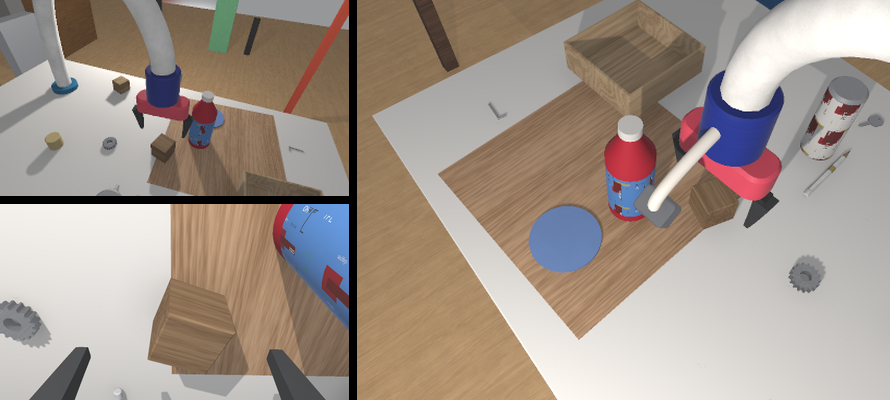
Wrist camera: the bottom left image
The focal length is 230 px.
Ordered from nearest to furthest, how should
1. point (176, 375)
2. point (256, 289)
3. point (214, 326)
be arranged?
point (214, 326)
point (256, 289)
point (176, 375)

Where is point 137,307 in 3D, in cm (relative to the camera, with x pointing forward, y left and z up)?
(20.4, 3.3, -0.5)

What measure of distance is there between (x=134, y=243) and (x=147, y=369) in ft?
0.477

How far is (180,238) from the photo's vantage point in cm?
16.7

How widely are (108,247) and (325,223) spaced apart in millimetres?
138

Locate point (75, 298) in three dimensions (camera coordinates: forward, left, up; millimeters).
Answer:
(200, 86, 3)

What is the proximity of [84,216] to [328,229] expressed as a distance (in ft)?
0.481

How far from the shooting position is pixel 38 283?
0.191 meters

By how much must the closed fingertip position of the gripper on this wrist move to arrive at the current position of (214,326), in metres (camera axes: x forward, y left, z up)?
(0.015, -0.025, 0.014)

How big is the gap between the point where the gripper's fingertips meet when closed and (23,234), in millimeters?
142

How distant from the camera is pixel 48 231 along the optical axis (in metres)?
0.166

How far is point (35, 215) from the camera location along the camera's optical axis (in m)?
0.159

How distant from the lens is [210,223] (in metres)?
0.160

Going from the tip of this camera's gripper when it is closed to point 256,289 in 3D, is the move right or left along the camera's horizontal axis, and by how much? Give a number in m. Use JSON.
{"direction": "right", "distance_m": 0.066}

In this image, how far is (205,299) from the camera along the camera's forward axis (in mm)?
176

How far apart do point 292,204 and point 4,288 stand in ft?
0.752

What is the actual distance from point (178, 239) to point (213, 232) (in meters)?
0.026

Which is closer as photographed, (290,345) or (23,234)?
(23,234)

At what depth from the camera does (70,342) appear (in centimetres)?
23.1

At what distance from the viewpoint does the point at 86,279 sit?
0.619ft

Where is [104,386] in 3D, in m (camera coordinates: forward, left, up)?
(0.273, 0.083, -0.102)

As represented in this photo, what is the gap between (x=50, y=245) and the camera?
172mm

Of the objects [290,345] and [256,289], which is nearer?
[256,289]

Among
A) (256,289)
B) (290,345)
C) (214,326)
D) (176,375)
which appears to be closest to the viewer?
(214,326)

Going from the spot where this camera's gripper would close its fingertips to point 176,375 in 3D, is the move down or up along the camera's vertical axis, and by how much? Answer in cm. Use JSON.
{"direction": "down", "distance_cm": 5.3}

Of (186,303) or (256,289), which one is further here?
(256,289)
